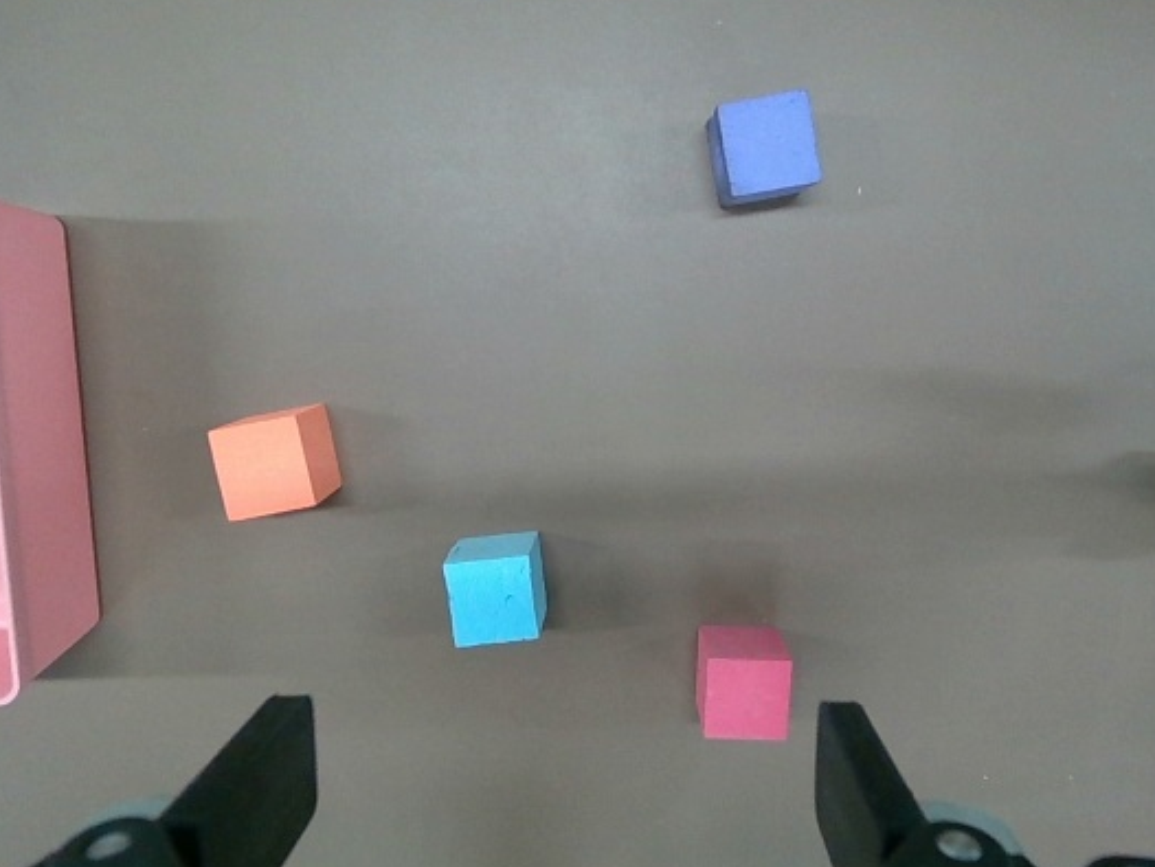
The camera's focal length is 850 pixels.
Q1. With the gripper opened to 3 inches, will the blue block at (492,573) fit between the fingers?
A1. yep

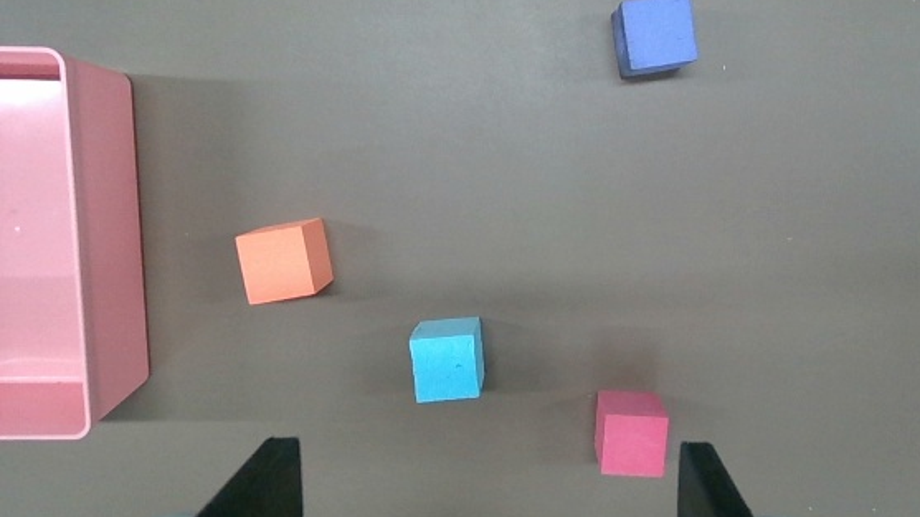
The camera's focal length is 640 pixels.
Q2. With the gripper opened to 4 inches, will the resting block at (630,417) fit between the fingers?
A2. yep

